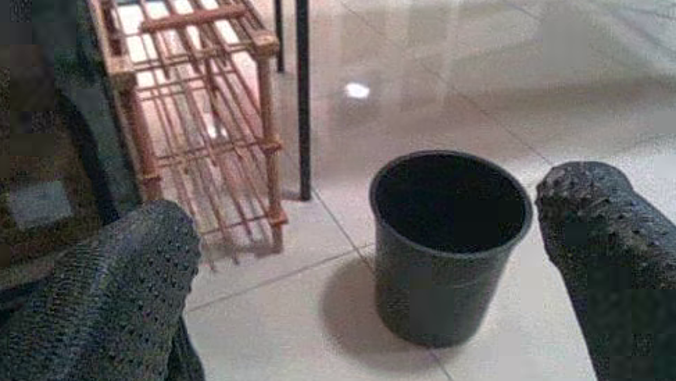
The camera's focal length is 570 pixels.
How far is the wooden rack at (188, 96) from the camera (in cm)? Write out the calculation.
Real span ≈ 21.9 cm
Opposite edges: (121, 113), (269, 76)
Span in pixels = sqrt((269 - 121)^2 + (113 - 76)^2) = 153 px
Distance from the camera = focal length * real span / span in pixels = 570 * 21.9 / 153 = 81.6 cm
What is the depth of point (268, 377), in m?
0.898
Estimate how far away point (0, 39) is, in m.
0.769
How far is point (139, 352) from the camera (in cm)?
7.6
